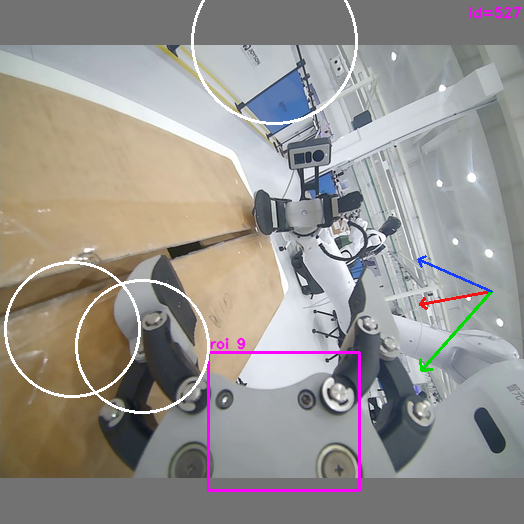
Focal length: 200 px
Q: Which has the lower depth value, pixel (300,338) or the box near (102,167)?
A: The box near (102,167).
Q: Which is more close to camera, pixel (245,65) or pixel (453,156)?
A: Pixel (245,65).
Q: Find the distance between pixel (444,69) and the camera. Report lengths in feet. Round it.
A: 11 feet.
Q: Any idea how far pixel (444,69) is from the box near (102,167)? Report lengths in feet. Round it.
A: 21 feet.
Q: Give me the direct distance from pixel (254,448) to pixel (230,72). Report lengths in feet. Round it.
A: 11 feet.
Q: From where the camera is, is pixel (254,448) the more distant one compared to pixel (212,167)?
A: No.
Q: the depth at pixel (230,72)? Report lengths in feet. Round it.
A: 7 feet.
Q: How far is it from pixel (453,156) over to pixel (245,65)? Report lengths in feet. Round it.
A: 18 feet.
